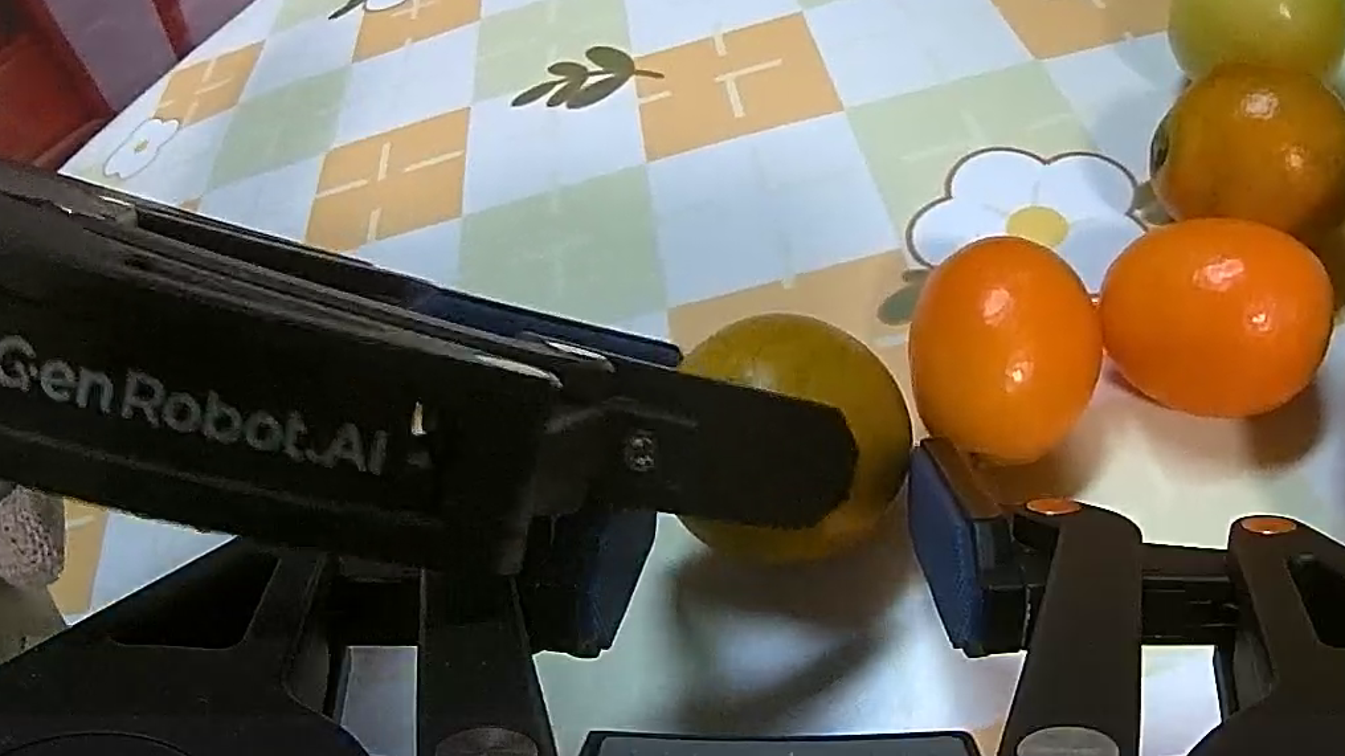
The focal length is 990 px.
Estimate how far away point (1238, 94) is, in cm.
17.9
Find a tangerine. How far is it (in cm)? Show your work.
Pixel: (1005, 343)
Edge pixels: (912, 315), (1097, 380)
Span in the image = √((1097 − 912)² + (380 − 315)²) = 196 px
Actual span ≈ 3.5 cm
Depth = focal length × actual span ÷ span in the image = 990 × 3.5 ÷ 196 = 17.7 cm
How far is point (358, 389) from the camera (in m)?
0.074
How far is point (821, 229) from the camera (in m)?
0.231
